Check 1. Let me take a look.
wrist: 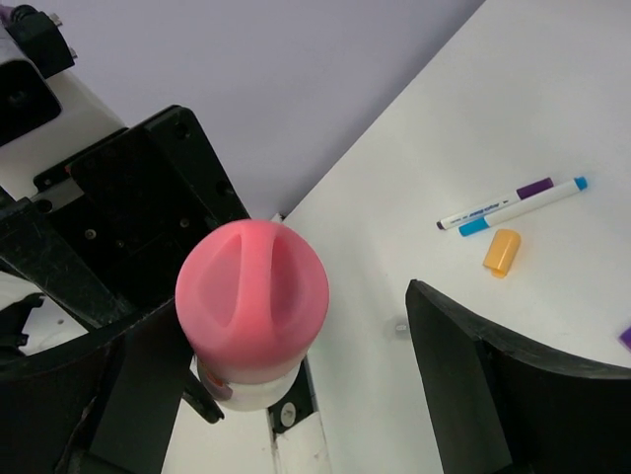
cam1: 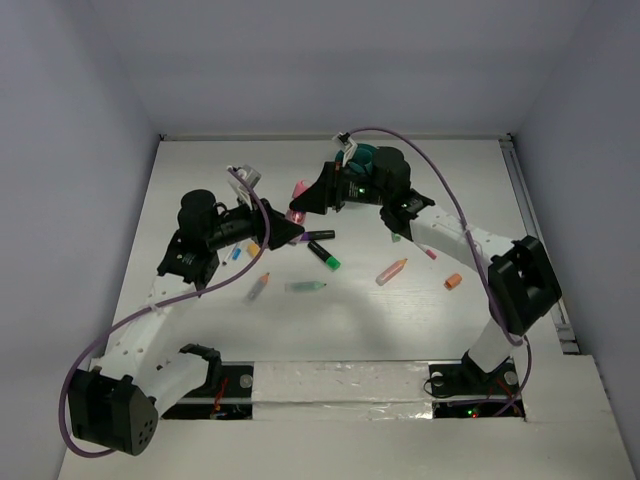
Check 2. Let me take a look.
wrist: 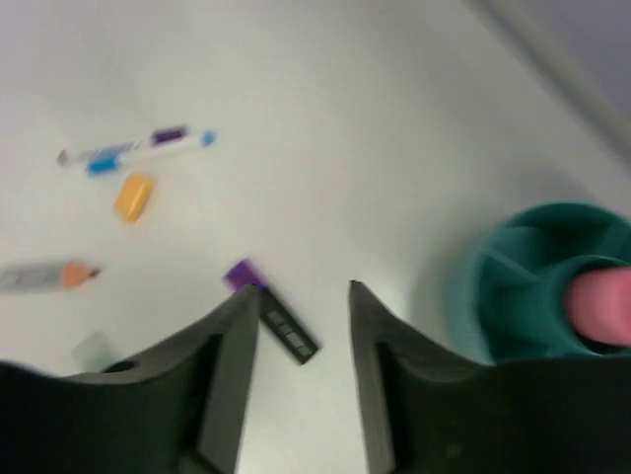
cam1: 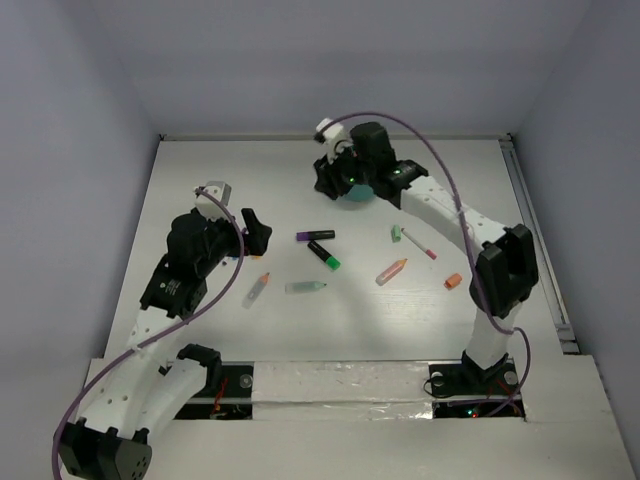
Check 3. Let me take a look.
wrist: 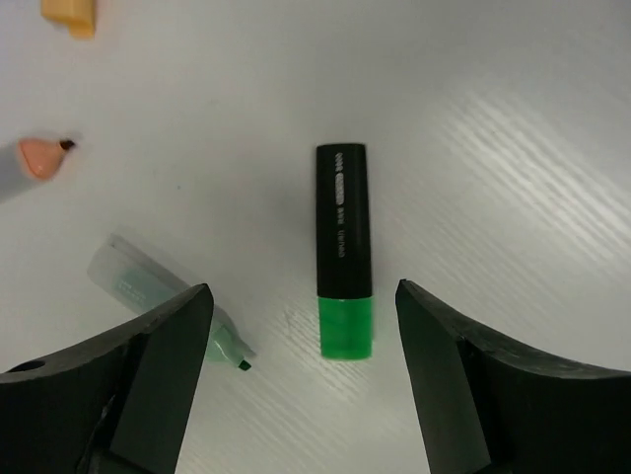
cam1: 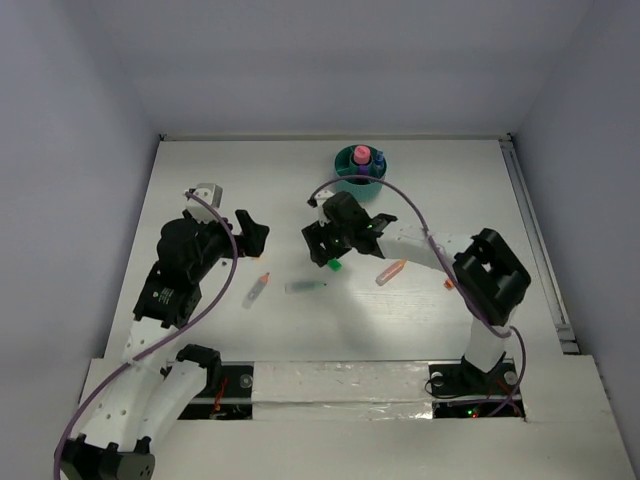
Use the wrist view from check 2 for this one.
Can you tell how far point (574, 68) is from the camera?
40.6 centimetres
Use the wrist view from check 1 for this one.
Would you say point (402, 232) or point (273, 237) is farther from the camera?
point (402, 232)
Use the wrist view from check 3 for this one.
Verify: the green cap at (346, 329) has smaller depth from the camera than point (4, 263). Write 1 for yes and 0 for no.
1
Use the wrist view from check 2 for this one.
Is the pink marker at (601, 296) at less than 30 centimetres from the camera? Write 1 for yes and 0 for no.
1
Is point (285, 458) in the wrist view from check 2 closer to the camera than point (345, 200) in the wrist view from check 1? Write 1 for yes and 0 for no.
1
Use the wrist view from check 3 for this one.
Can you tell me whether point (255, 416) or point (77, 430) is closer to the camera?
point (77, 430)
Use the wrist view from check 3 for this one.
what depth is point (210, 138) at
19.5 centimetres
